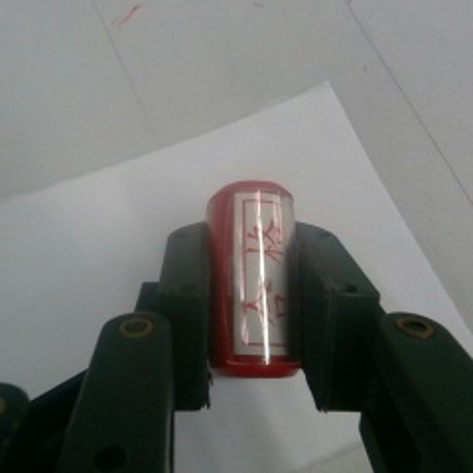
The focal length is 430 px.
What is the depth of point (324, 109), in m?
0.15
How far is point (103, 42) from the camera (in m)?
0.15
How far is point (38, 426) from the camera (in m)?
0.06
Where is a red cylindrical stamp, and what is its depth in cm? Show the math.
Pixel: (249, 207)
Endpoints: (250, 182), (255, 375)
Apparent span = sqrt((255 - 250)^2 + (375 - 182)^2) = 193 px
True span: about 4.4 cm
Depth = focal length * true span / apparent span = 430 * 4.4 / 193 = 9.8 cm
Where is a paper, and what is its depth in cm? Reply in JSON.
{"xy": [32, 270], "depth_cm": 13.0}
